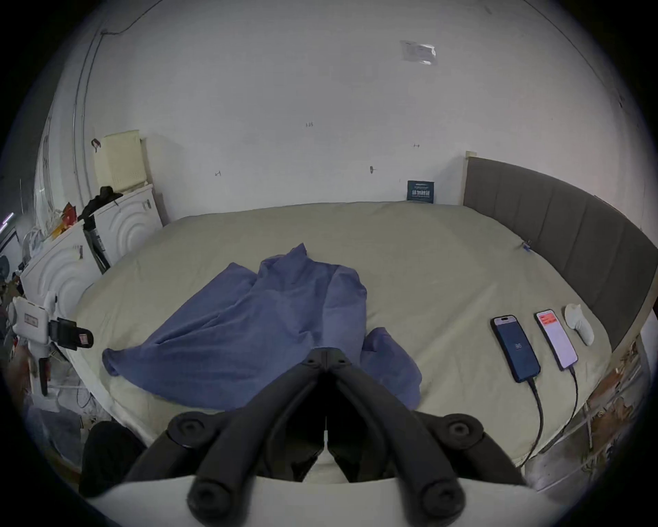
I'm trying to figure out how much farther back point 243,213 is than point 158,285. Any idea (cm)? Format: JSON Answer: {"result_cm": 60.3}
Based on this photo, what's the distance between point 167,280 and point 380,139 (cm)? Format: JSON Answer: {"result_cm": 118.8}
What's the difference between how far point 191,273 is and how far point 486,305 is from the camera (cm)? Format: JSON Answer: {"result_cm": 18.3}
